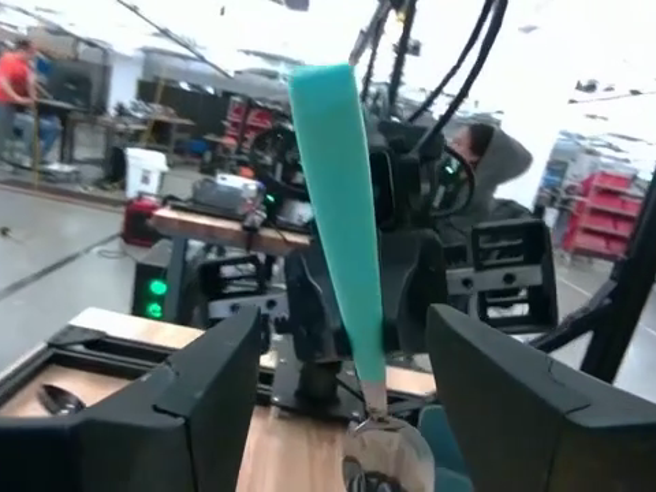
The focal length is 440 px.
**Question:** Please report the left/right offset of the metal bowl at (x=384, y=451) from the gripper. (Unit: inches)
**Answer:** 0.7 to the right

**Question:** what's the forward distance to the metal bowl at (x=384, y=451) from the fingertips along the gripper's pointing direction
(Unit: inches) Digits only.
**Answer:** 1.3

**Question:** Based on the wrist camera, what up or down move of the end effector aligns it with the metal bowl at (x=384, y=451)? (Unit: inches)
**Answer:** 2.8 down

